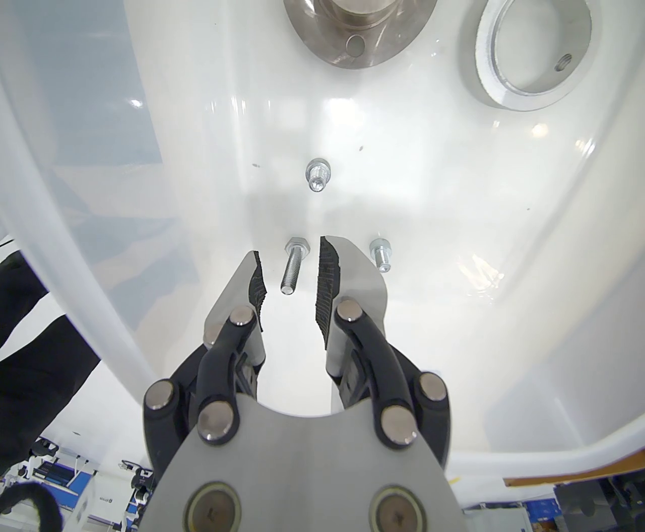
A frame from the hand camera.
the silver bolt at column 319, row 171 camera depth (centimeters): 12
